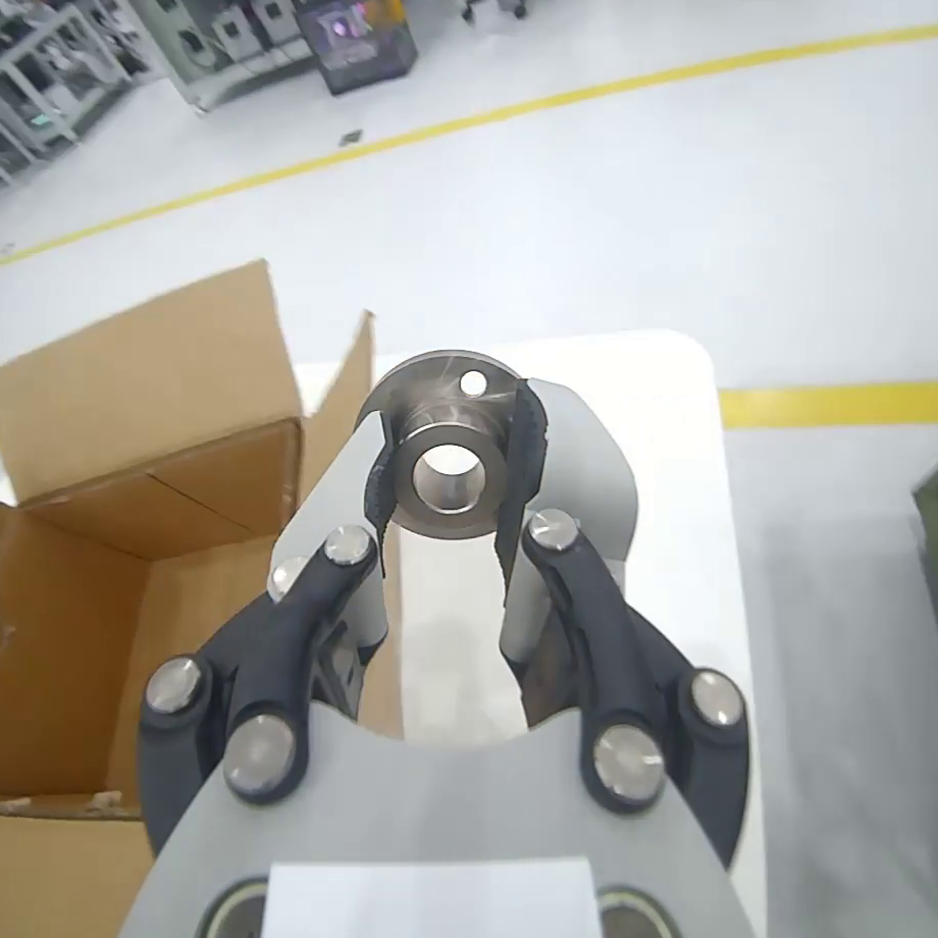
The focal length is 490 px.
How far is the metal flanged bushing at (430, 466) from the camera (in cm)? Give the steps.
True span ≈ 5.1 cm
Opposite edges: (422, 534), (444, 351)
Span in pixels = √((444 - 422)² + (534 - 351)²) = 184 px
Distance from the camera = focal length × true span / span in pixels = 490 × 5.1 / 184 = 13.6 cm
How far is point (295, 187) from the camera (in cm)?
225.8
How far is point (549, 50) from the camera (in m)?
2.250
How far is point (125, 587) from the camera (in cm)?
48.5
